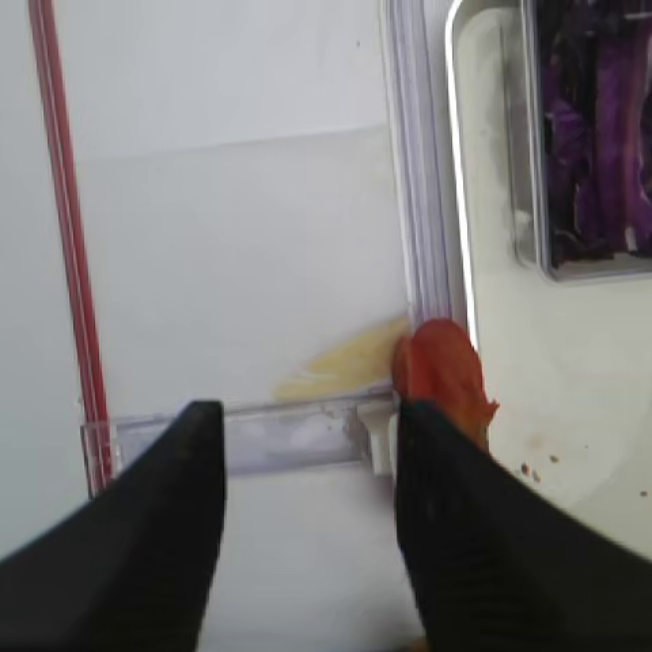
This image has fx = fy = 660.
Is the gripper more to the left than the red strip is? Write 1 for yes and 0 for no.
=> 0
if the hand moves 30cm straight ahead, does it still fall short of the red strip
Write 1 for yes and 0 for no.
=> 0
